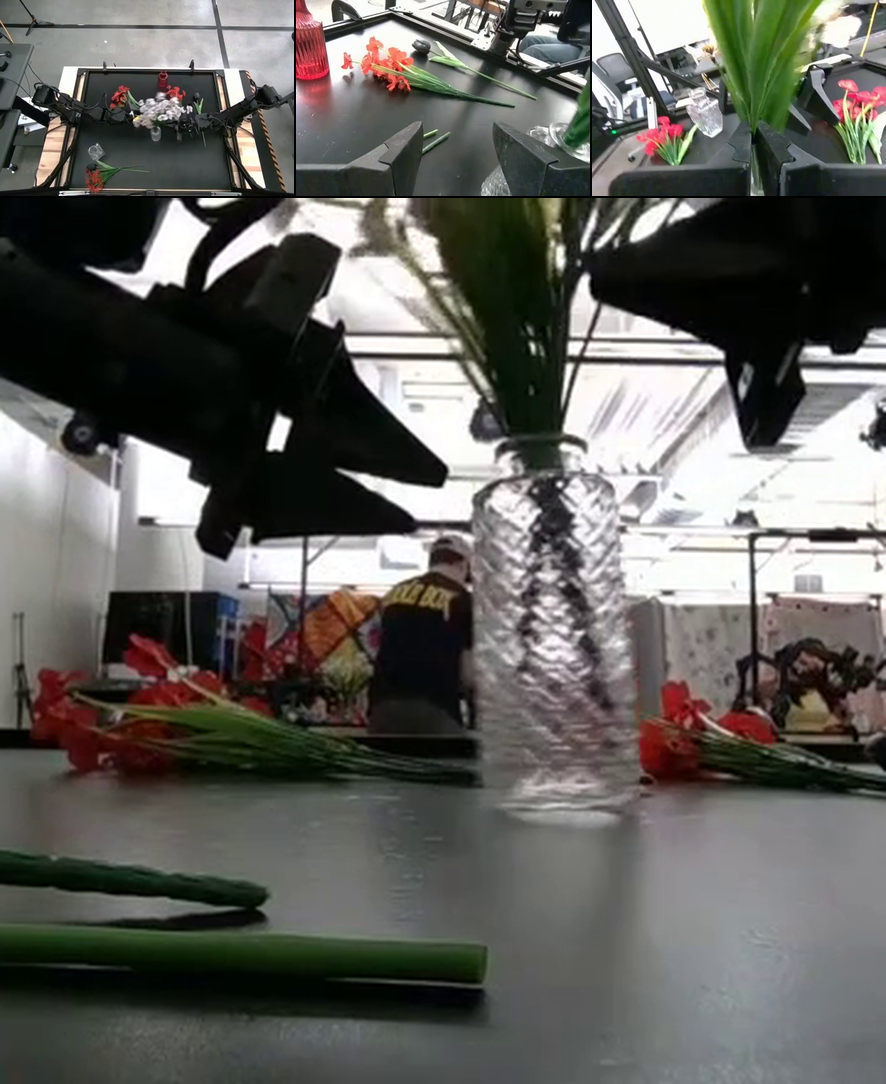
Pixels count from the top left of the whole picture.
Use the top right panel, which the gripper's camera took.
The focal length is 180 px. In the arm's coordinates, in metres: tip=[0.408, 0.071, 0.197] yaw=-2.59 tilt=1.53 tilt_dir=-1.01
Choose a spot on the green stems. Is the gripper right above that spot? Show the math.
Green stems: pixel (752, 60)
Going straight down, the gripper lands at: (757, 127)
Gap right in the image ≈ 0.008 m (as if seen from straight overhead; perspective puts the point's pixel left of the landing spot)
Gap up in the image ≈ 0.011 m
Image right, in the arm's axes = (cos(yaw), sin(yaw)) = (cos(-2.59), sin(-2.59)) = (-0.852, -0.524)
Image up, in the arm's axes = (-sin(yaw), cos(yaw)) = (0.524, -0.852)
Move = gap right × image right + gap up × image up = 0.008 × (-0.852, -0.524) + 0.011 × (0.524, -0.852) = (-0.001, -0.014) m
Target = tip + move = (0.408, 0.071) + (-0.001, -0.014) = (0.407, 0.057) m
Distance to move = √((-0.001)² + (-0.014)²) = 0.014 m
Lined up (within 0.02 m)? 0.014 < 0.02, so yes
